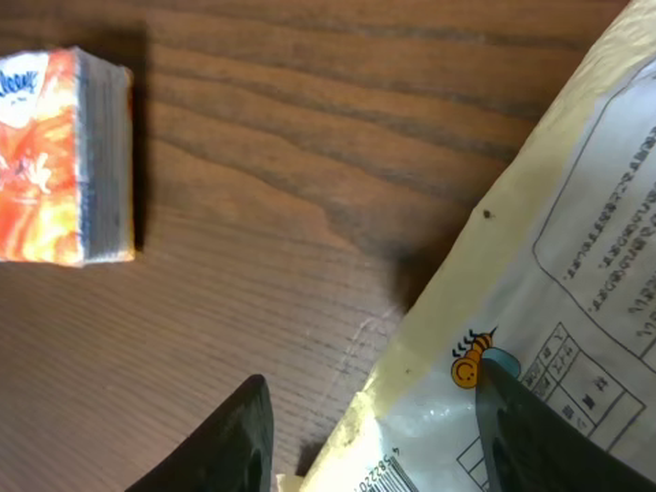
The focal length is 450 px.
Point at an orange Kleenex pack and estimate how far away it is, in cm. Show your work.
Position in the image: (29, 118)
Edges: (30, 52), (30, 261)
Size in pixels = 261 - 52 = 209 px
Physical size ≈ 7.1 cm
Distance = focal length * physical size / size in pixels = 450 * 7.1 / 209 = 15.3 cm
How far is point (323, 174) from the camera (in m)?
0.136
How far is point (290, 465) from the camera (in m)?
0.148
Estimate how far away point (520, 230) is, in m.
0.103
